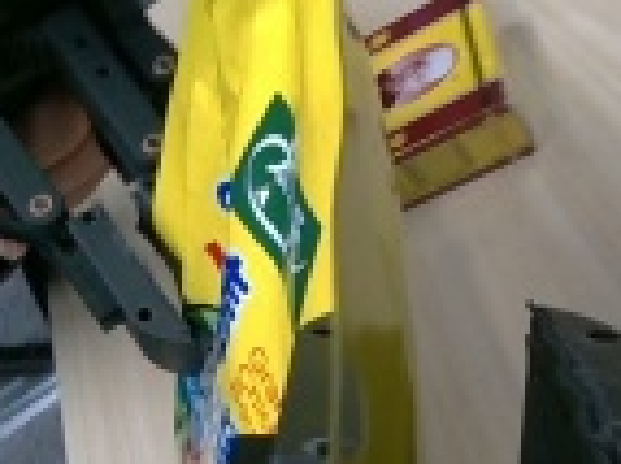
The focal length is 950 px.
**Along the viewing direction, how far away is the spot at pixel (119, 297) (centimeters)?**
about 21.2 cm

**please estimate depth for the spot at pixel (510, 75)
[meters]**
about 0.308 m

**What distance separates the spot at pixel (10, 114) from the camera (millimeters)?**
about 264 mm

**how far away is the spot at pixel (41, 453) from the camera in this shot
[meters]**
about 1.333 m

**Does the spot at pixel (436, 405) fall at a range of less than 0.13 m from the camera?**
no

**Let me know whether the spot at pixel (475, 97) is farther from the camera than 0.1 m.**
yes

